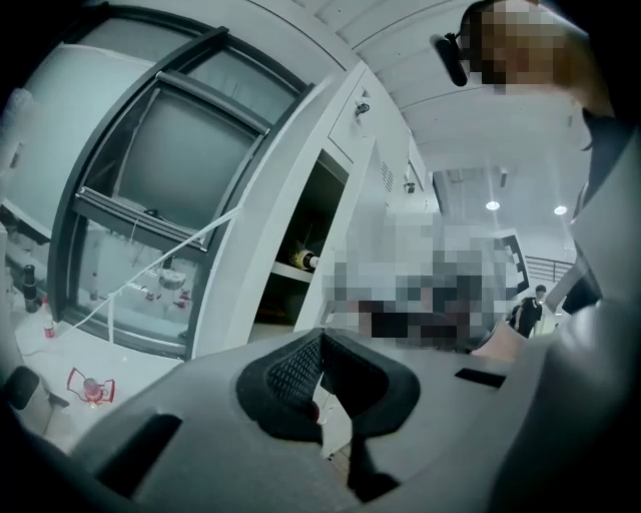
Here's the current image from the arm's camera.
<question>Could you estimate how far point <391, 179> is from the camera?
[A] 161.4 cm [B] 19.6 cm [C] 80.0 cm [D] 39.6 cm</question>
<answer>[D] 39.6 cm</answer>
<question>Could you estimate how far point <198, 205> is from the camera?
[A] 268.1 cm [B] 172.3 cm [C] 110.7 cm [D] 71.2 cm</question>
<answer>[D] 71.2 cm</answer>
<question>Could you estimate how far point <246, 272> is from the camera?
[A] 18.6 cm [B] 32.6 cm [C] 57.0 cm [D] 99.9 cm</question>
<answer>[A] 18.6 cm</answer>
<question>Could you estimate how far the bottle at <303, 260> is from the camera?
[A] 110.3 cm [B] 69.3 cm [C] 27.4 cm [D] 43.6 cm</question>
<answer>[D] 43.6 cm</answer>
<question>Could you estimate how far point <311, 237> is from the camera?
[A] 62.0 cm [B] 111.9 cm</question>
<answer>[A] 62.0 cm</answer>
